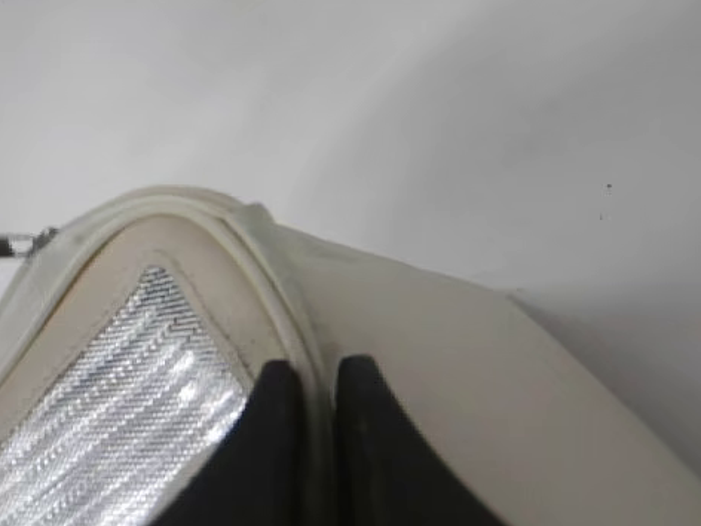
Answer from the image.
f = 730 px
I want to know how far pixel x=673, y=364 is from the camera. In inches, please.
8.2 in
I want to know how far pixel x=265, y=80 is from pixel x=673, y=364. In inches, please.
8.6 in
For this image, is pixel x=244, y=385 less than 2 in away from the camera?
nope
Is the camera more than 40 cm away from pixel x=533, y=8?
nope
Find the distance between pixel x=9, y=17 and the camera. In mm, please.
517 mm
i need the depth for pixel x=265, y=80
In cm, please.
34.3 cm
